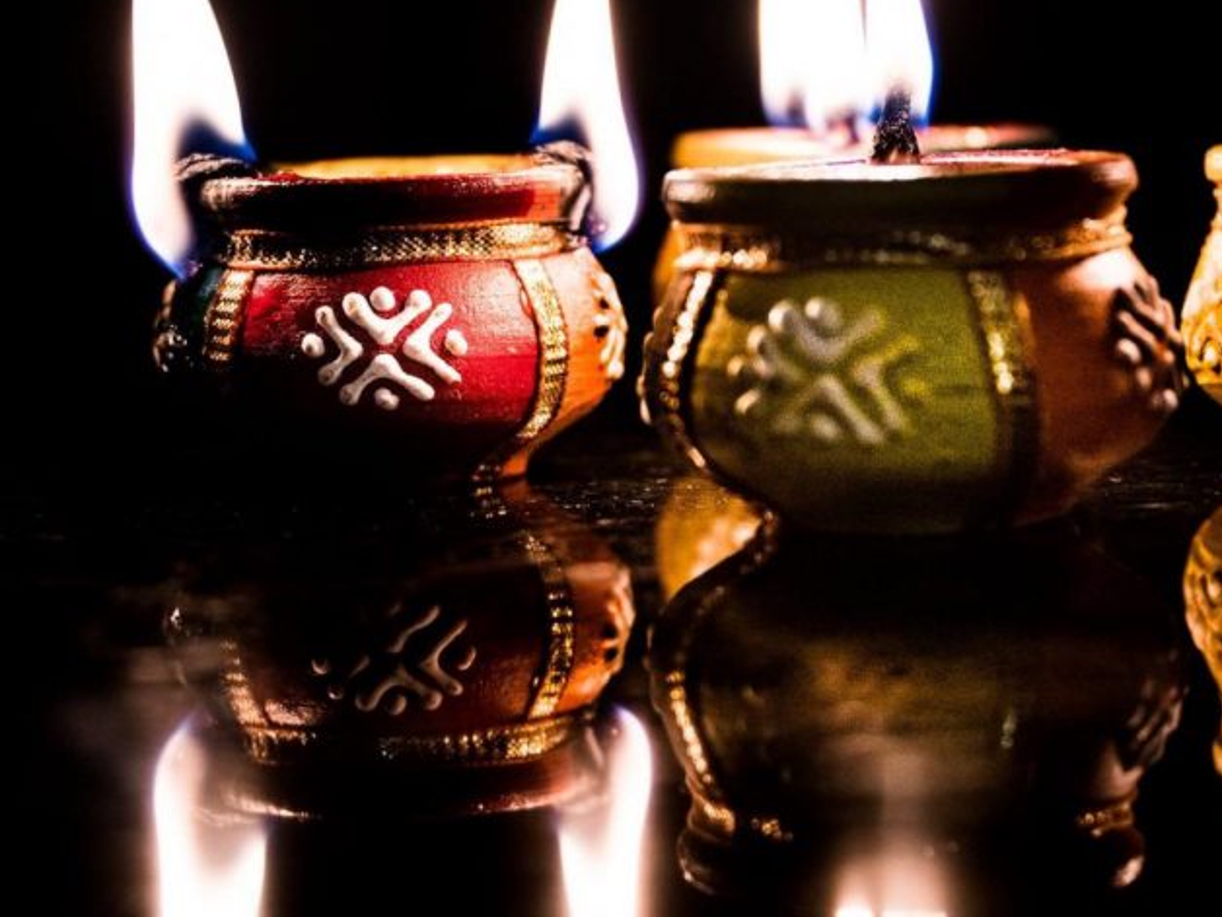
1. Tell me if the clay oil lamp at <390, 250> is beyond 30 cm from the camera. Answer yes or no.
yes
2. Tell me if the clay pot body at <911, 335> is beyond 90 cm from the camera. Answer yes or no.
no
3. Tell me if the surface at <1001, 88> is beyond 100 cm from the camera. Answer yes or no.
no
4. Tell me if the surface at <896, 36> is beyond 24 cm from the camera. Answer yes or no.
yes
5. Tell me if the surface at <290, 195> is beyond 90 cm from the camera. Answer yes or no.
no
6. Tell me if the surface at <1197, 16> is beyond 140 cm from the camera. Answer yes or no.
no
